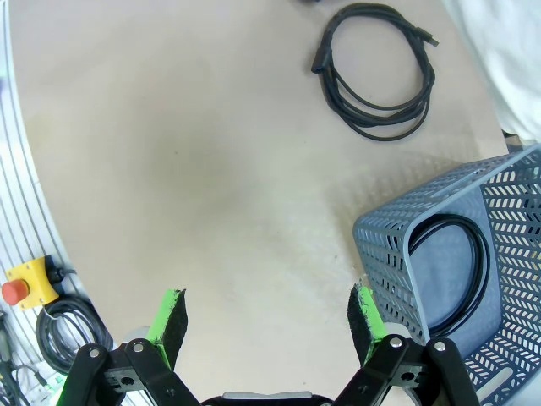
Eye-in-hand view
Operator: Which of these two is further from the camera: the basket at x=397, y=254, the point at x=312, y=384?
Robot: The point at x=312, y=384
Operator: Looking at this photo, what's the depth of the point at x=514, y=156?
Robot: 21.8cm
Operator: For the log: distance between the point at x=92, y=62 and the point at x=99, y=22?
Robot: 5.7cm
Operator: Let me check the distance from the basket at x=397, y=254 to the point at x=120, y=273.
Robot: 27.8cm
Operator: What distance separates the point at x=92, y=62 from the camera?
Robot: 28.4cm
Operator: Distance to the point at x=479, y=44 exceeds distance to the point at x=99, y=22 by how much?
Robot: 4.4cm
